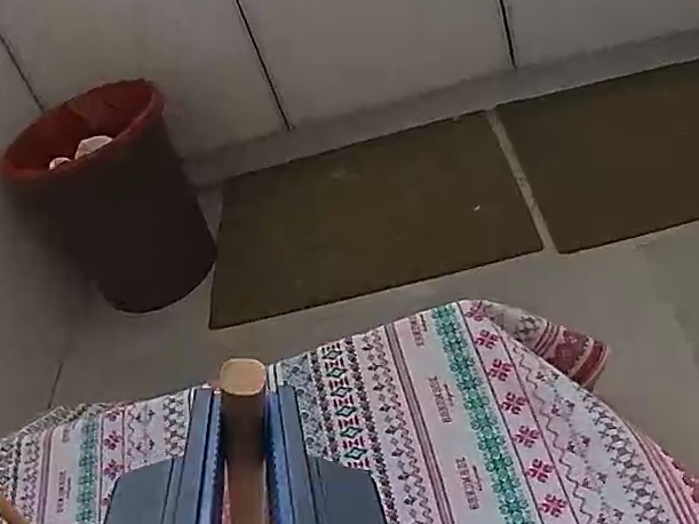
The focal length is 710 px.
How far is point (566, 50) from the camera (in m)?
1.073
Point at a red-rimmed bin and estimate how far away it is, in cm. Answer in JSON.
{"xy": [120, 209], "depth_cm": 99.8}
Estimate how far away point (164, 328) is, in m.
1.076
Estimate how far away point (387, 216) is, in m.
1.083
